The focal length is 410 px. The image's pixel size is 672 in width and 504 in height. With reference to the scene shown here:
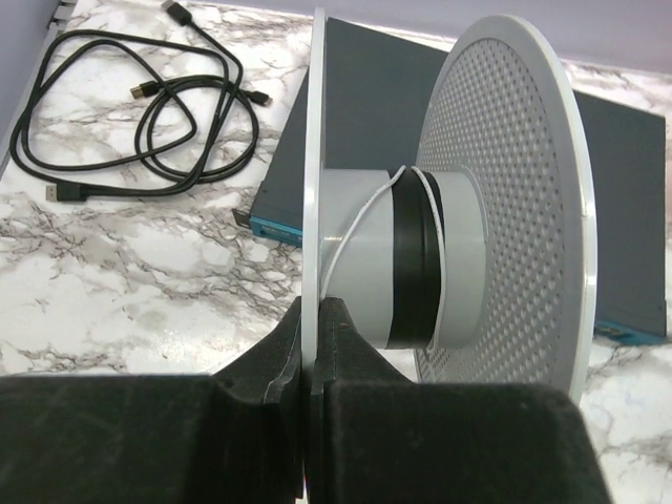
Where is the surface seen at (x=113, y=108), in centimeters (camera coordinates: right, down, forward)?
(-27.0, -17.8, 48.9)

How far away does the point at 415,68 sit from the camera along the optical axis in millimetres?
496

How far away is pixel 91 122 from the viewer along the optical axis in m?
0.481

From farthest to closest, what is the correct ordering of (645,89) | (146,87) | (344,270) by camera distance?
(645,89) > (146,87) > (344,270)

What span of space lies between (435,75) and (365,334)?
1.424 feet

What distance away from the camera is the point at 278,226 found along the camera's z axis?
0.416 metres

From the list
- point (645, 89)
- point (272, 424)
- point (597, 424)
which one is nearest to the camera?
point (272, 424)

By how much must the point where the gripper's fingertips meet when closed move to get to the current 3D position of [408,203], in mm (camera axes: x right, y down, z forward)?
(32, -39, 3)

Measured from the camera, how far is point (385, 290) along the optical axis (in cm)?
14.9

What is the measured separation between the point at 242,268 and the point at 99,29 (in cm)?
36.9

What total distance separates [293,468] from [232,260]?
0.388 metres

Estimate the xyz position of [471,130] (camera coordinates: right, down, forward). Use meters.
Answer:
(0.051, -0.049, 0.158)

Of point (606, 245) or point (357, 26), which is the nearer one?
point (606, 245)

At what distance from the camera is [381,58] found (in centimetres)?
49.7

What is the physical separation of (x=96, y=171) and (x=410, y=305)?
446 millimetres

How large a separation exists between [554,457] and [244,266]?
0.428 metres

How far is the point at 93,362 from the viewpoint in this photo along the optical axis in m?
0.398

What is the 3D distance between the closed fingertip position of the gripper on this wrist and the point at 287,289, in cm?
29.5

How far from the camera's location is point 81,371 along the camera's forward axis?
39.4 cm

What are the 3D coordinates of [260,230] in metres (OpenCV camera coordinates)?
(-0.083, -0.028, 0.438)

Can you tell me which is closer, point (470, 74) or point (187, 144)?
point (470, 74)

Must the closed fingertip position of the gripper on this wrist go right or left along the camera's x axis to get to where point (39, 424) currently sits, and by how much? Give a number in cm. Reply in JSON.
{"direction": "left", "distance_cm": 1.8}

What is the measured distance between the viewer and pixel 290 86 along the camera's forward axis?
1.718 feet

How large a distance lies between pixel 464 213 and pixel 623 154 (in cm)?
46.0

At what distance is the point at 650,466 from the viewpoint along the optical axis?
1.364ft

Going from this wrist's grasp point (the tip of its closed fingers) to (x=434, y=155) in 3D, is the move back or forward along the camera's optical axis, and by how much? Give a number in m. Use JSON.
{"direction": "forward", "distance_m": 0.051}

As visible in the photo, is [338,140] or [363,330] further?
[338,140]
